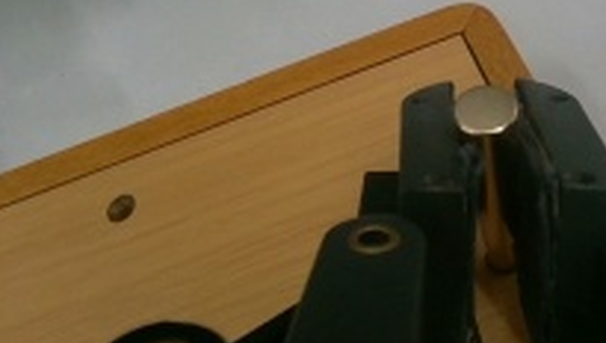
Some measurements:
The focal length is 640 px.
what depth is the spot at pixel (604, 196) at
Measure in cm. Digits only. 6.9
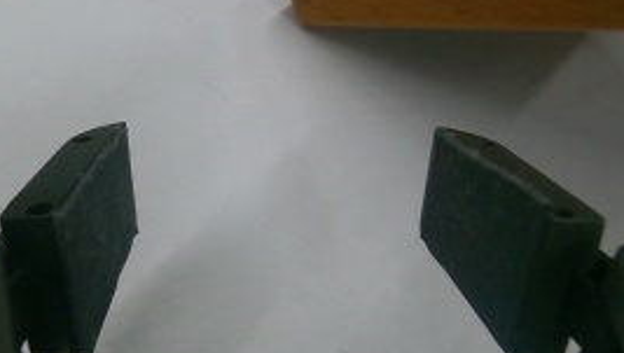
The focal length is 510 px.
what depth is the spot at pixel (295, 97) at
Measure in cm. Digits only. 17.0
